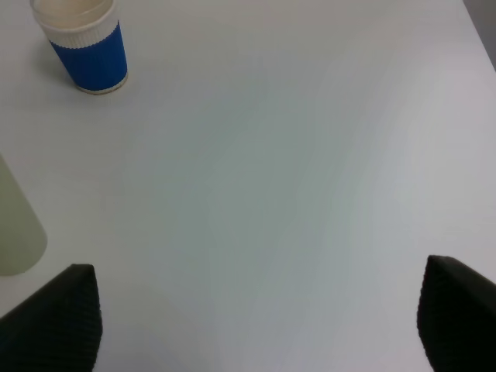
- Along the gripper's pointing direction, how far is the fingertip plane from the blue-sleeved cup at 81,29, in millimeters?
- Roughly 334 mm ahead of the tips.
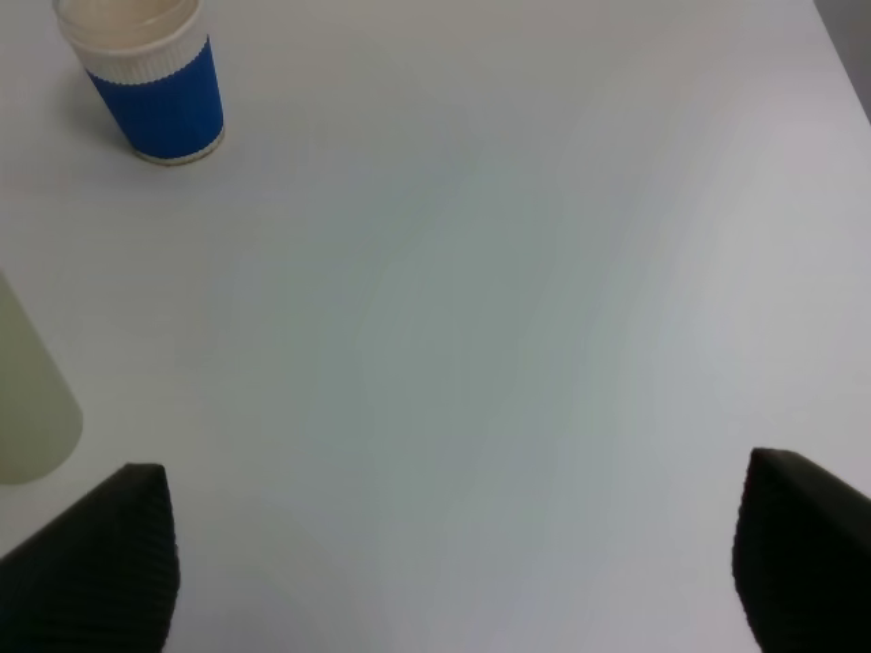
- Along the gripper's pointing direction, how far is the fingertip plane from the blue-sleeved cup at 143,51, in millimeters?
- Roughly 335 mm ahead of the tips.
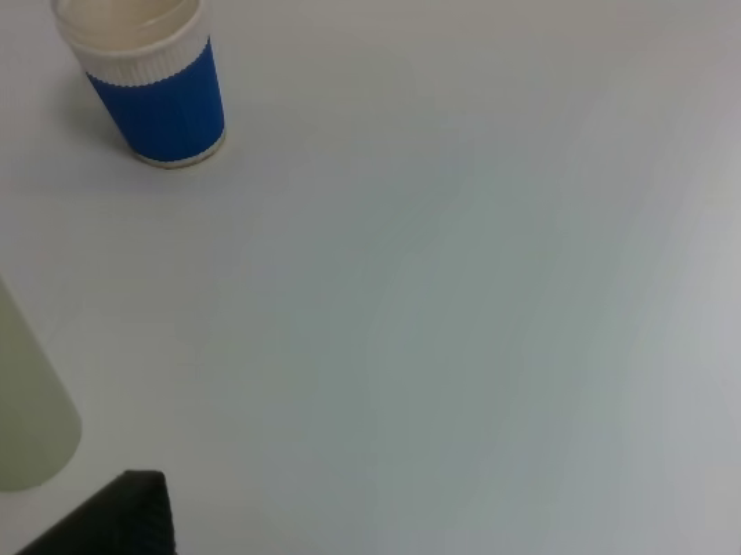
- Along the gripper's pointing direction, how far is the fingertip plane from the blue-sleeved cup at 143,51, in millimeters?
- Roughly 335 mm ahead of the tips.
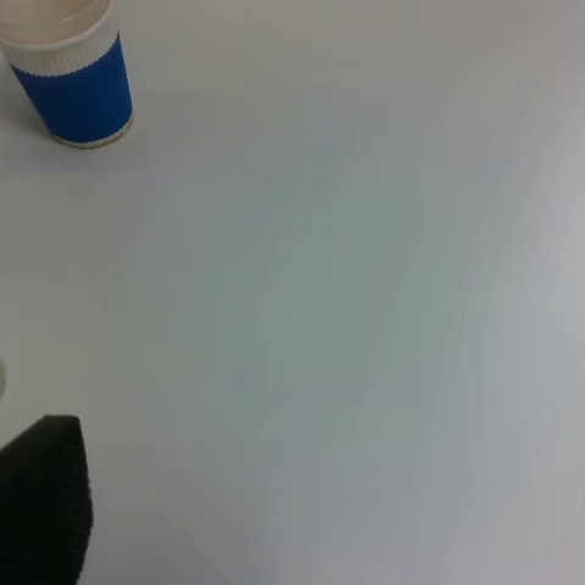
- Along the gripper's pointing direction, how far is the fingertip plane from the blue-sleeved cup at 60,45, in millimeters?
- Roughly 334 mm ahead of the tips.
